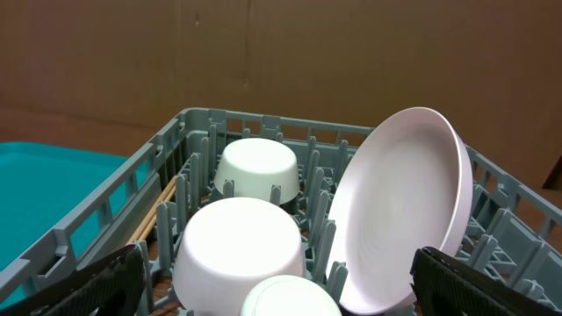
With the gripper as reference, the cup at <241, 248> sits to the left.
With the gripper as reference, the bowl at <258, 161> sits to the left.
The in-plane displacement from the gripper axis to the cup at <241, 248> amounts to 3.0 centimetres left and 8.6 centimetres down.
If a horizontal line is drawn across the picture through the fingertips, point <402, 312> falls below it.
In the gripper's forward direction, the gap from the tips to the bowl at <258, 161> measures 25.1 centimetres.
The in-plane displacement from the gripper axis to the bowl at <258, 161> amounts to 2.7 centimetres left and 8.2 centimetres down.
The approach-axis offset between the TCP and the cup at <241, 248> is 9.9 centimetres.
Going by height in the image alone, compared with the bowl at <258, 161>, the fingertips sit lower.
